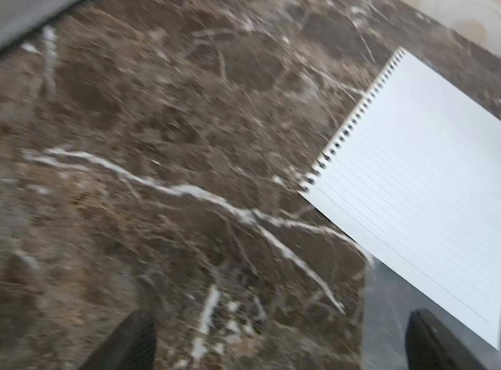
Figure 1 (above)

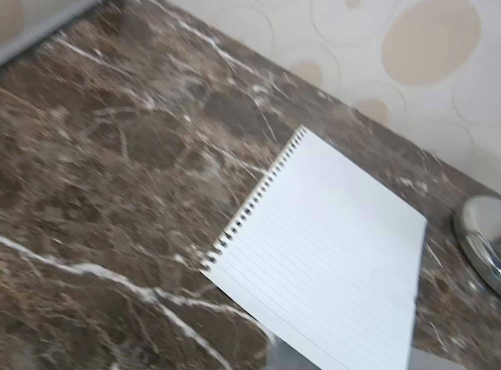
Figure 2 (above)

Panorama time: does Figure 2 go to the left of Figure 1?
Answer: No.
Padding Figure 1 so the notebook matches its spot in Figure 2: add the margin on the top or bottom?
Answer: Top.
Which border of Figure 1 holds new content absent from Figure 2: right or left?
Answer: Left.
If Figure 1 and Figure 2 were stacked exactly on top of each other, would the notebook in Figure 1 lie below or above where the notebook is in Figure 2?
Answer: Above.
